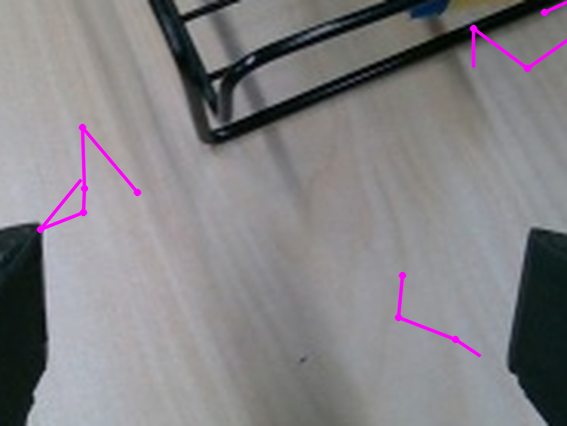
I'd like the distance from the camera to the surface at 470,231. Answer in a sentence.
The z-distance from the camera to the surface at 470,231 is 17.8 centimeters.
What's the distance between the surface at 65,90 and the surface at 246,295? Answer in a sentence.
Taking depth into account, the surface at 65,90 and the surface at 246,295 are 8.2 centimeters apart.
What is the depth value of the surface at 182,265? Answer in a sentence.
Looking through the camera, the surface at 182,265 is about 17.5 centimeters away.
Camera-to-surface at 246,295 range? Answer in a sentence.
The range from the camera to the surface at 246,295 is 17.2 centimeters.
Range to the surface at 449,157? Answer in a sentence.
The camera is separated from the surface at 449,157 by 18.5 centimeters.
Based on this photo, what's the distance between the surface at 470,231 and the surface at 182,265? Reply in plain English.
Straight-line distance, the surface at 470,231 to the surface at 182,265: 7.5 centimeters.
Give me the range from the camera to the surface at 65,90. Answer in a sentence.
Seen from the camera, the surface at 65,90 lies at a depth of 19.2 centimeters.
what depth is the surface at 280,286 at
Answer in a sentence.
The surface at 280,286 lies at roughly 17.3 centimeters from the camera.
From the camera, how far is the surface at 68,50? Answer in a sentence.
The z-distance from the camera to the surface at 68,50 is 19.7 centimeters.
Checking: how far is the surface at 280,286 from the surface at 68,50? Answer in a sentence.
The direct distance between the surface at 280,286 and the surface at 68,50 works out to 9.7 centimeters.
